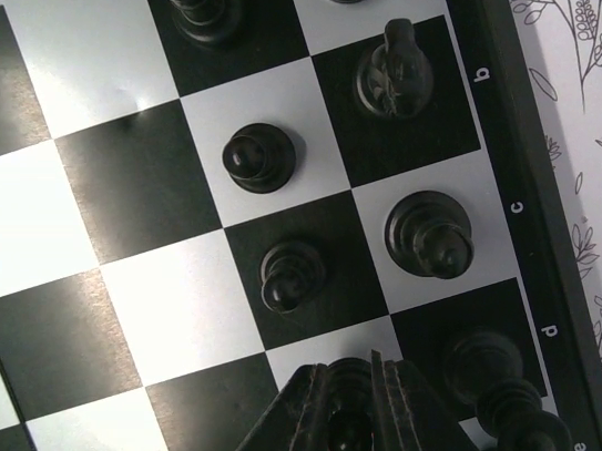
> How much distance separates the camera from pixel <122, 338>?
Options: 4.8 inches | 2.5 inches
4.8 inches
> How much distance separates the camera from pixel <384, 419>?
Options: 2.7 inches | 4.9 inches | 1.5 inches
2.7 inches
> How much distance separates the camera from pixel <161, 439>?
Options: 9.1 inches | 4.8 inches
4.8 inches
> How much distance separates the camera from pixel <297, 33>?
Options: 14.1 inches | 4.2 inches | 7.7 inches
4.2 inches
> How much distance separates the camera from pixel <286, 356>?
Options: 2.9 inches | 7.3 inches | 4.6 inches
4.6 inches
> How much distance separates the camera from pixel <414, 249>?
Options: 2.0 inches | 3.6 inches
3.6 inches
> Let me know the depth of pixel <385, 326>.
Options: 4.5 inches | 8.0 inches | 2.5 inches
4.5 inches
> Estimate how far pixel <384, 419> lies from pixel <122, 338> in the physical scene.
Options: 14.5 inches | 3.0 inches | 6.6 inches
3.0 inches
